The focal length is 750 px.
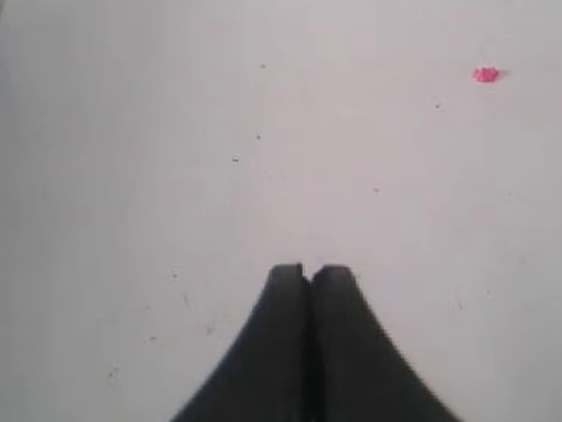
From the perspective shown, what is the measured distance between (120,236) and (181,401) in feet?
0.271

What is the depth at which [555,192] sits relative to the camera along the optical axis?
278mm

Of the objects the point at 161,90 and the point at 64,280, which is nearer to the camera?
the point at 64,280

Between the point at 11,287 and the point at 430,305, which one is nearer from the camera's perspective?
the point at 430,305

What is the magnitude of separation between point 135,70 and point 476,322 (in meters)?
0.222

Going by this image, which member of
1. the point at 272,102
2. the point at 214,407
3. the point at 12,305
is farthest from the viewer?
the point at 272,102

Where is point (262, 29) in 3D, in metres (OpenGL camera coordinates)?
(-0.010, 0.095, -0.383)

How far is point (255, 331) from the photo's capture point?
9.6cm

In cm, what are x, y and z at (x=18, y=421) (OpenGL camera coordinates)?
(-9.2, -7.3, -27.8)

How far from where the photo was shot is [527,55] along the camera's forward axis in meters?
0.324

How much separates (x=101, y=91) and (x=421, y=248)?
19.3 cm

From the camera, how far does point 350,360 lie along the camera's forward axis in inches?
3.49

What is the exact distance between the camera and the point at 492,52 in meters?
0.330

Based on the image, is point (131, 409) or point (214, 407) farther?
point (131, 409)

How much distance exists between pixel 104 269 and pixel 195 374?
6.6 cm

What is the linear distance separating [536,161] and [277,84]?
0.127 m

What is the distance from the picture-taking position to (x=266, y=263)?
0.291 metres

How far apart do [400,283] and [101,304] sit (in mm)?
116

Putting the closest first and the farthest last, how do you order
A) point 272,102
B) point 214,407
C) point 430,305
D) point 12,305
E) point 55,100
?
point 214,407, point 430,305, point 12,305, point 272,102, point 55,100

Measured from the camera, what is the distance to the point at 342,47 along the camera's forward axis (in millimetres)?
357

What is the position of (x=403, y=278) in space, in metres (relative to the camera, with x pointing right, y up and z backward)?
(0.044, -0.024, -0.272)

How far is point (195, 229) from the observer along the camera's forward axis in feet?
1.016

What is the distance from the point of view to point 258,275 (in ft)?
0.947
